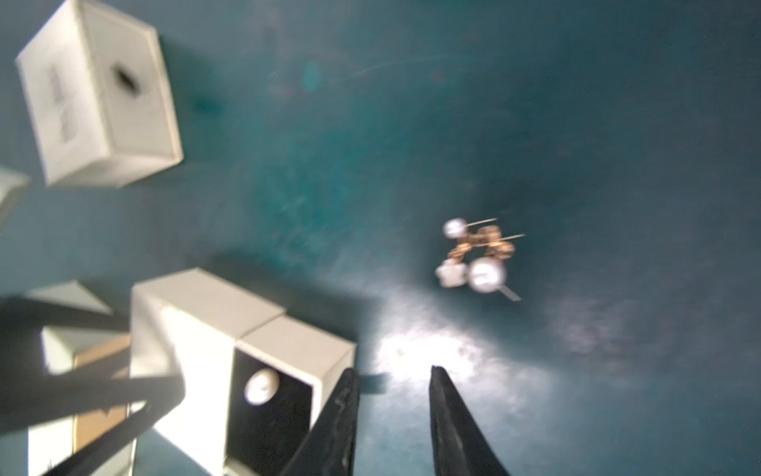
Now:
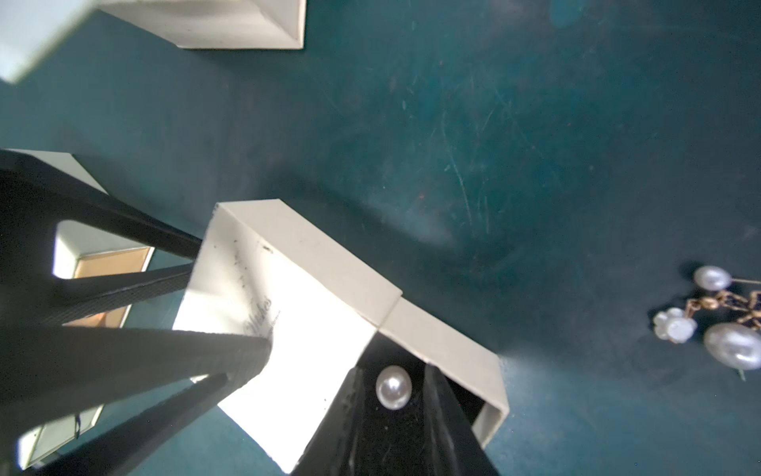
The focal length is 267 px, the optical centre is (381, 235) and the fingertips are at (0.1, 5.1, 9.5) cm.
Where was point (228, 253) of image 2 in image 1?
[145, 318]
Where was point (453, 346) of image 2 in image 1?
[305, 344]
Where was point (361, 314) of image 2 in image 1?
[227, 334]
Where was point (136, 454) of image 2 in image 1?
[90, 458]
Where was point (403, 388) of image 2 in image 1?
[267, 386]
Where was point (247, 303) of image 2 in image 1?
[163, 352]
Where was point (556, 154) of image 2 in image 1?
[339, 175]
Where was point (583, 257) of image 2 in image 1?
[380, 243]
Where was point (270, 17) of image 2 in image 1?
[146, 153]
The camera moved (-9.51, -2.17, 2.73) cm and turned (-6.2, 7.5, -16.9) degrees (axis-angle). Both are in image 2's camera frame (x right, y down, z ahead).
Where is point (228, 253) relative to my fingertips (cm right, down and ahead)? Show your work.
Same point in image 1: (145, 318)
Lens distortion: small
With the camera's turn undone = (145, 318) rotated by (6.2, -7.5, 16.9) degrees = (66, 211)
Parallax in x = 66 - 228 = -162 px
Pixels from centre = 66 - 381 = -315 px
Depth = (focal length * move right - pixels from centre * move ahead) / parallax = (267 * (-9.51) - (-315) * 2.73) / (-162) = (-2539.17 - (-859.95)) / (-162) = -1679.22 / (-162) = 10.4 cm
Right of the camera = (x - centre x) * depth / focal length = (228 - 381) * 10.4 / 267 = -6.0 cm
Down from the camera = (y - centre y) * depth / focal length = (253 - 235) * 10.4 / 267 = 0.7 cm
Offset = (right, down, depth) - fingertips = (-6.0, 0.7, 10.4) - (0.1, 5.1, 9.5) = (-6.1, -4.4, 0.9) cm
Is that point where the fingertips would close? no
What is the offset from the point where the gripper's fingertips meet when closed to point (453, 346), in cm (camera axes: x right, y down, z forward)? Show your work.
Same point in image 1: (305, 344)
Lens distortion: small
With the camera's turn undone = (305, 344) rotated by (6.2, -7.5, 16.9) degrees = (244, 285)
Parallax in x = 244 - 453 = -209 px
Pixels from centre = 244 - 381 = -137 px
Depth = (focal length * move right - pixels from centre * move ahead) / parallax = (267 * (-9.51) - (-137) * 2.73) / (-209) = (-2539.17 - (-374.01)) / (-209) = -2165.16 / (-209) = 10.4 cm
Right of the camera ~ 2.8 cm
Down from the camera ~ 4.1 cm
Offset = (right, down, depth) - fingertips = (2.8, 4.1, 10.4) - (0.1, 5.1, 9.5) = (2.7, -1.0, 0.9) cm
Is that point where the fingertips would close? maybe
